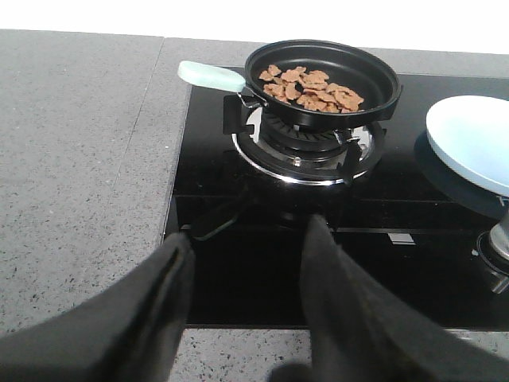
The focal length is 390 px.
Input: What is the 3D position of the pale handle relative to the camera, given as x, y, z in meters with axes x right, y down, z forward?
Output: -0.047, -0.085, 0.340
